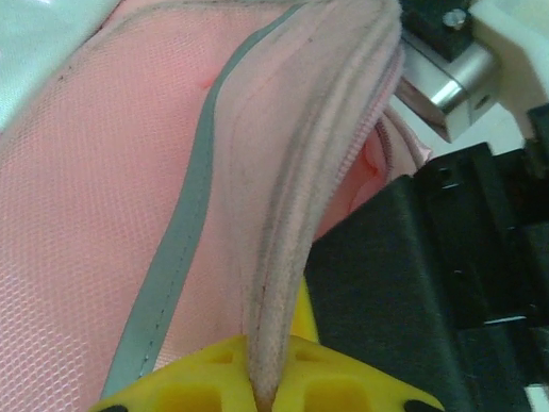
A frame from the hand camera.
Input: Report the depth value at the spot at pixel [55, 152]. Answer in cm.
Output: 15.9 cm.
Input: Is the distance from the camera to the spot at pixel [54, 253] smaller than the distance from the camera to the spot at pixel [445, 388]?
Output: Nope.
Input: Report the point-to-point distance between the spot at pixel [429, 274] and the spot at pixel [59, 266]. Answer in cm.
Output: 11.9 cm.
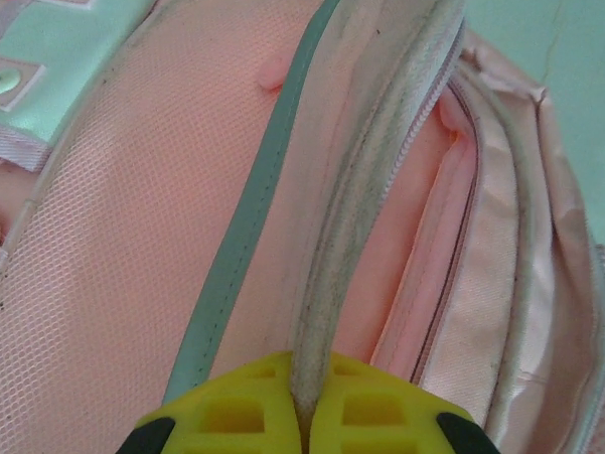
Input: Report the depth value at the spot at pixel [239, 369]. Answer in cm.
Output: 8.1 cm.
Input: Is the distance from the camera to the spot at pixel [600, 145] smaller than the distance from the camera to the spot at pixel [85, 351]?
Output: Nope.
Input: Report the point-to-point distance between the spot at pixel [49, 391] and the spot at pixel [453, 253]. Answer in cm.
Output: 13.9 cm.
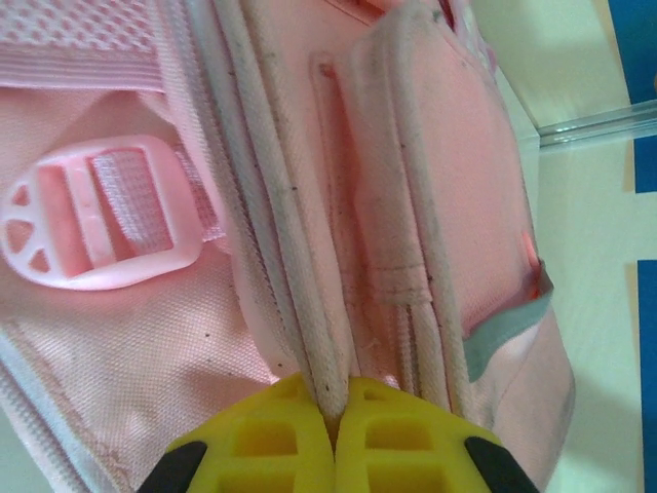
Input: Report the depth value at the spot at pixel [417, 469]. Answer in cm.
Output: 5.9 cm.
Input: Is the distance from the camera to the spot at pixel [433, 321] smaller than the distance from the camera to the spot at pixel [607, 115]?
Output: Yep.
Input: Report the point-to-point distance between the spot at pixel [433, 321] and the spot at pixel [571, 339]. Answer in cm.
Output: 65.0 cm.
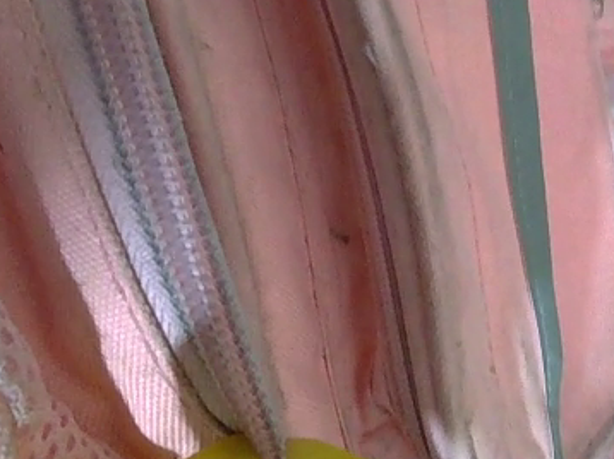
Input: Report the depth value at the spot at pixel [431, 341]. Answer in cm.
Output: 13.0 cm.
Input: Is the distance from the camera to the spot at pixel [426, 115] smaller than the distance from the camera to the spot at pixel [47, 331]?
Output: Nope.
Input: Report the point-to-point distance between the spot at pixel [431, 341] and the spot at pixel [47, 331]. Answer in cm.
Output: 7.1 cm.
